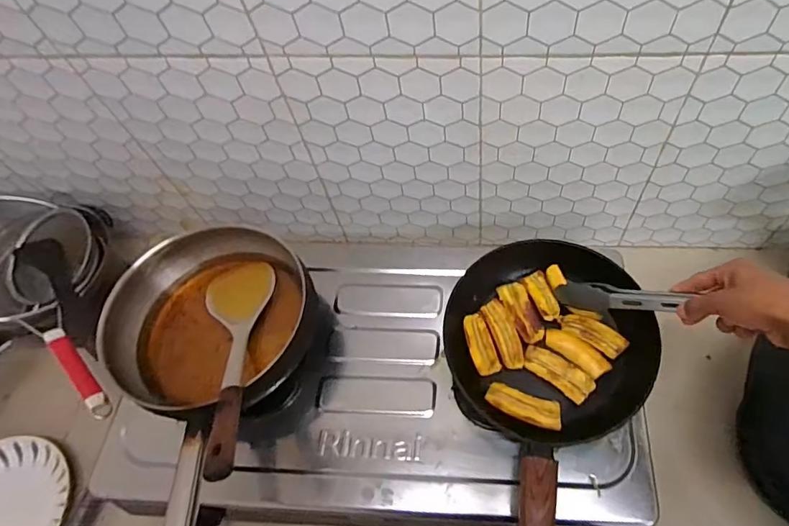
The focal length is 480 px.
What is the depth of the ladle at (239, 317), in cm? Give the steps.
Endpoints: (257, 262), (205, 480)
Physical size ≈ 26.8 cm
Apparent size = √((257 - 205)² + (480 - 262)²) = 224 px
Distance from the camera = focal length · physical size / apparent size = 480 · 26.8 / 224 = 57.4 cm
